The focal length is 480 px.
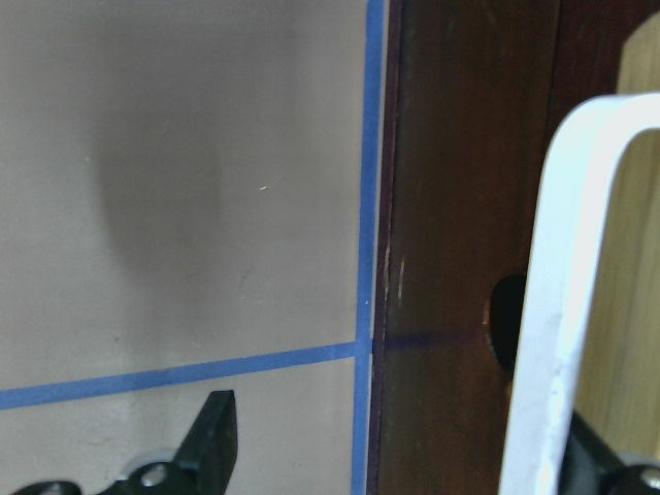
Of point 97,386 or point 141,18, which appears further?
point 97,386

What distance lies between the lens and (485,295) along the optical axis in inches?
9.03

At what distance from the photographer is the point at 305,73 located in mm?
251

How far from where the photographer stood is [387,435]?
0.969ft

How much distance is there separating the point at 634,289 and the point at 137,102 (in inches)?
8.55

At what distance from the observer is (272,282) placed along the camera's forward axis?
274 millimetres

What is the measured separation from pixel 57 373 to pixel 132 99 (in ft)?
0.476

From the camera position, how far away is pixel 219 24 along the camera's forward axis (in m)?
0.232

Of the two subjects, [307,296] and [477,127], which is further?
[307,296]

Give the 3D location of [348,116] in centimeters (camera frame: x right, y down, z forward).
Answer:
(0.5, -7.1, 26.3)

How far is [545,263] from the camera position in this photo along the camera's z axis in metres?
0.115

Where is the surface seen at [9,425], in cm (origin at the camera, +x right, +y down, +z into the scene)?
(-16.8, 9.2, 24.5)

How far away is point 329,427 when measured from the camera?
31.1 cm

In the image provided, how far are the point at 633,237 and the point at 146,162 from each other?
20.8 cm

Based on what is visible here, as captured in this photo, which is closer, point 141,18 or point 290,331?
point 141,18

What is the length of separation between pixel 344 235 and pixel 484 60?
4.71 inches

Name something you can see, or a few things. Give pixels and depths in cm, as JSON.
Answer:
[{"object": "drawer", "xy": [464, 186], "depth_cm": 22.6}, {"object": "white handle", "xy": [541, 310], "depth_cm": 11.8}]

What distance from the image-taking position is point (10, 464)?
25.0cm
